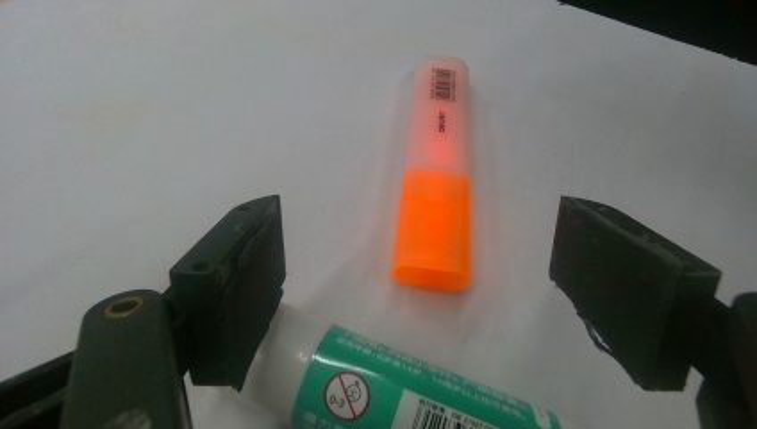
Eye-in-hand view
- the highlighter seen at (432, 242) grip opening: 23 millimetres
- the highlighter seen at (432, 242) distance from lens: 120 millimetres
